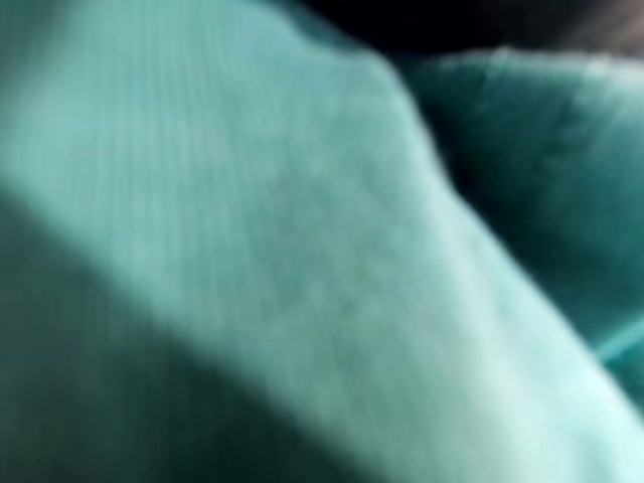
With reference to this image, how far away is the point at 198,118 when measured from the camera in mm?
51

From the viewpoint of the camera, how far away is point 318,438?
1.40 inches

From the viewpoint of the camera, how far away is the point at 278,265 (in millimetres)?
45

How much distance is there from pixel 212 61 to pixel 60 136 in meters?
0.026

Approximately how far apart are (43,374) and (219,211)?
28mm

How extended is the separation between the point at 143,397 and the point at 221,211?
25mm

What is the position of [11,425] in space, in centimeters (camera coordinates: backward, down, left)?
(-4.0, 2.1, 4.1)

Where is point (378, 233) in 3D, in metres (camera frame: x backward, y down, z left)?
(-0.048, -0.004, -0.008)

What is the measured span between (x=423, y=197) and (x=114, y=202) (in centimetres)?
4.7

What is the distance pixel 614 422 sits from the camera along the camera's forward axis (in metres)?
0.051

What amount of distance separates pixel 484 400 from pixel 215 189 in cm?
4.8

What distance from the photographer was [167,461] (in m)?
0.033

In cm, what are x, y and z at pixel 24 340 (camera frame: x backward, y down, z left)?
(-3.5, 0.9, 3.4)

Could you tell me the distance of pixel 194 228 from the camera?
0.044m

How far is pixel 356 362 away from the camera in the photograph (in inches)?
1.57

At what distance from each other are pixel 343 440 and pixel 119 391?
1.04 inches

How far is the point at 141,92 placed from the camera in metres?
0.049

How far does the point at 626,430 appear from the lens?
5.1 cm
